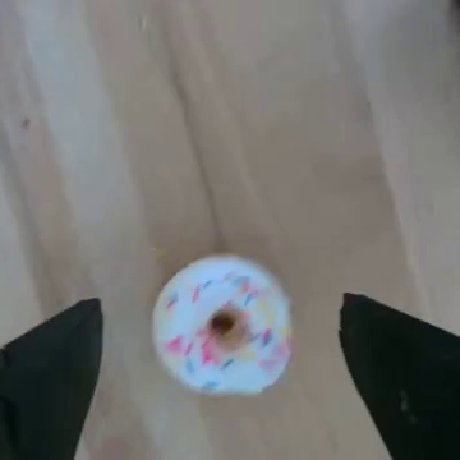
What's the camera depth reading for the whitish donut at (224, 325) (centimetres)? Roughly 14.9 cm from the viewpoint.
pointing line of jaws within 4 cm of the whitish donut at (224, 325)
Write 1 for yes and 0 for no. 1
